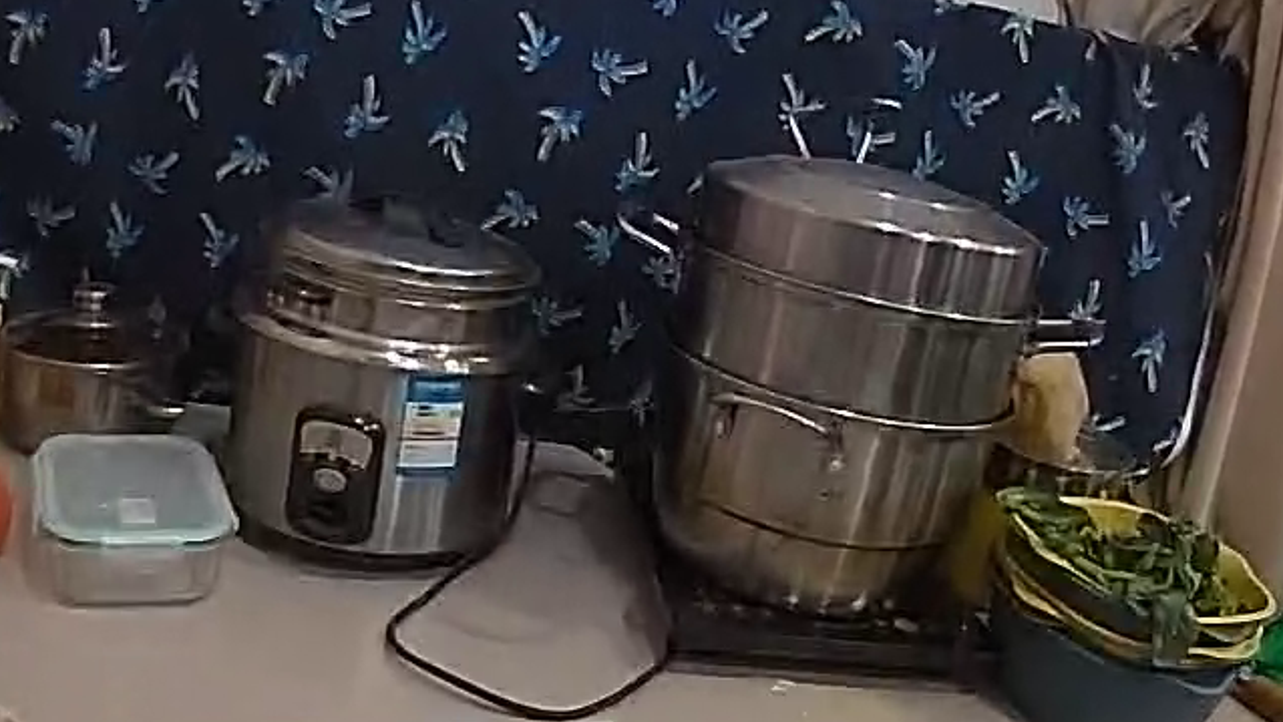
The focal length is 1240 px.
If one arm comes in from the left edge of the photo and another from the right, which arm is farther from the steel steamer pot located at (x=853, y=320), right or left?
(1) left
(2) right
(1) left
Which edge of the photo, left or right, is the rice cooker nearer to?
(1) right
(2) left
(2) left
If only the right half of the picture were blacked out, would the rice cooker be mostly blacked out too?
(1) no
(2) yes
(1) no
